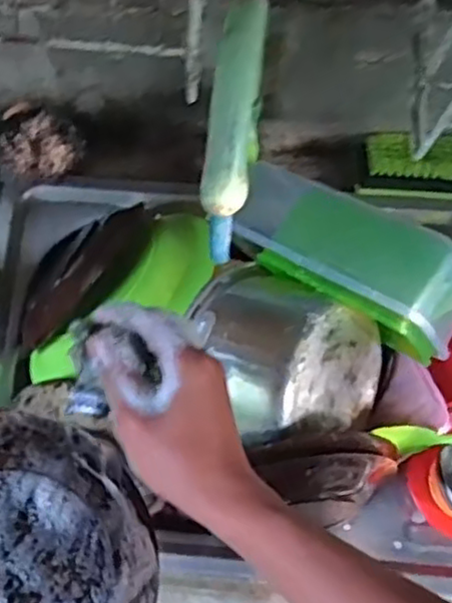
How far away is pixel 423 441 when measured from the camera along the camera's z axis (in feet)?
2.03

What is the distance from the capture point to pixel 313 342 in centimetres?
54.5

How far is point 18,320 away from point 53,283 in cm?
8.9

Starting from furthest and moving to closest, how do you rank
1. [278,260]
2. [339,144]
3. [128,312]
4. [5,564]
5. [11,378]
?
1. [339,144]
2. [11,378]
3. [278,260]
4. [128,312]
5. [5,564]

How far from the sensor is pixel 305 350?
21.24 inches

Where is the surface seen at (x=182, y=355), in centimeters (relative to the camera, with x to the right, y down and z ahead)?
(-2.6, 3.2, 40.6)

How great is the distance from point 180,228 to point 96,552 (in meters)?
0.33

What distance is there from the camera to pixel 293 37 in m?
0.64

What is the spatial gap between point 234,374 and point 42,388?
6.92 inches

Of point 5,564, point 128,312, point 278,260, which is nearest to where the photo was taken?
point 5,564

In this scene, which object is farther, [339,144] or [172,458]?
[339,144]

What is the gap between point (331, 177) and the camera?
770 millimetres

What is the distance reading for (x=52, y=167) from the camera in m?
0.73

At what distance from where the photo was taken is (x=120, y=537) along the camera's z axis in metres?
0.41

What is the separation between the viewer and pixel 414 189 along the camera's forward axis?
29.39 inches

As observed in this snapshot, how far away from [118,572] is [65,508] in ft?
0.17

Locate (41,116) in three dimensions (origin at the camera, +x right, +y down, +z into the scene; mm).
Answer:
(-187, -186, 717)

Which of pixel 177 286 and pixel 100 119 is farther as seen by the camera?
pixel 100 119

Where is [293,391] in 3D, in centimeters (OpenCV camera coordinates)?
(5.2, 7.0, 53.7)

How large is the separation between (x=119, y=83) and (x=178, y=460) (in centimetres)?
43.7

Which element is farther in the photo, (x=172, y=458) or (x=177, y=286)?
(x=177, y=286)

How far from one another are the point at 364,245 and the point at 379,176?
0.19 metres

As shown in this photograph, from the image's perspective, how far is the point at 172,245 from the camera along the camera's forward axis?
0.62m
